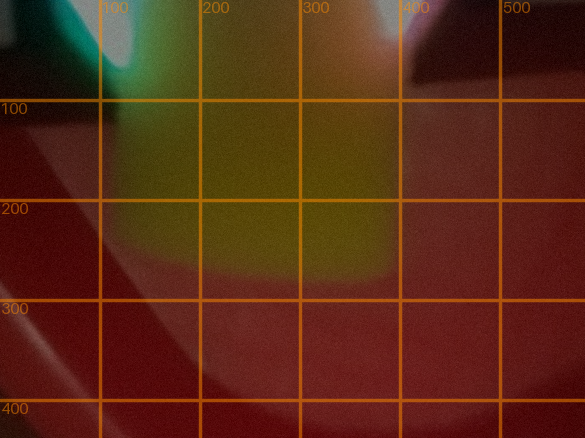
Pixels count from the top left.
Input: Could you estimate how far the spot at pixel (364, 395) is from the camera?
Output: Maybe 9.7 centimeters.
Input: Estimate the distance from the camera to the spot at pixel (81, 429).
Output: 7.5 centimeters from the camera.
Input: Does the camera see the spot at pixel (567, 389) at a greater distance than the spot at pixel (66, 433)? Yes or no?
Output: Yes.
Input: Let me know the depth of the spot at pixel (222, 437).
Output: Approximately 8.9 centimeters.
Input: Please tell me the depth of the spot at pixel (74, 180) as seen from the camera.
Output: I'd estimate 9.0 centimeters.
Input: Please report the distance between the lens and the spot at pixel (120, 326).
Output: Roughly 8.5 centimeters.
